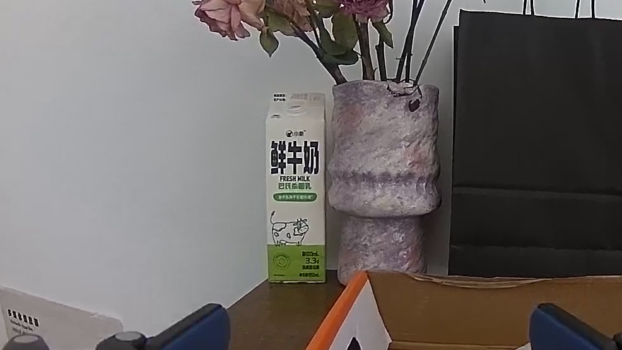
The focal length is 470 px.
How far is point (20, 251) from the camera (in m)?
0.792
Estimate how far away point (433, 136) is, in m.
0.536
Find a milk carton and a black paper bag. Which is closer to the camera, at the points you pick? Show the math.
Milk carton: at (296, 189), depth ≈ 55.8 cm
Black paper bag: at (561, 148), depth ≈ 48.9 cm
Depths: 48.9 < 55.8
Answer: black paper bag
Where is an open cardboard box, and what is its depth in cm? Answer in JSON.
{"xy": [479, 311], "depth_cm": 37.6}
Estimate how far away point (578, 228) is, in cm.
49.0
